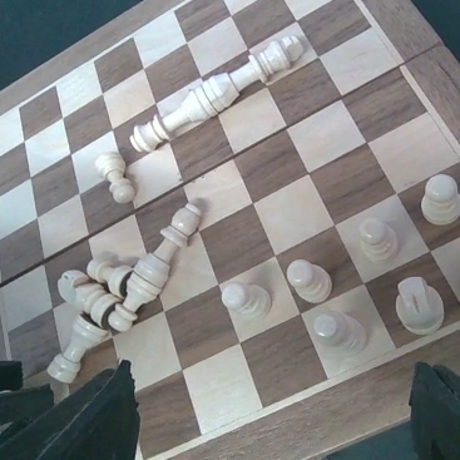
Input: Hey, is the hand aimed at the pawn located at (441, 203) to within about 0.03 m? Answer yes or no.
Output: no
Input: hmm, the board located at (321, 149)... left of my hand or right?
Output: right
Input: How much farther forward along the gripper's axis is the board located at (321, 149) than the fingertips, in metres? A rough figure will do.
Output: 0.16 m
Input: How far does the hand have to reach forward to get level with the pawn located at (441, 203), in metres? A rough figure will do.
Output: 0.10 m
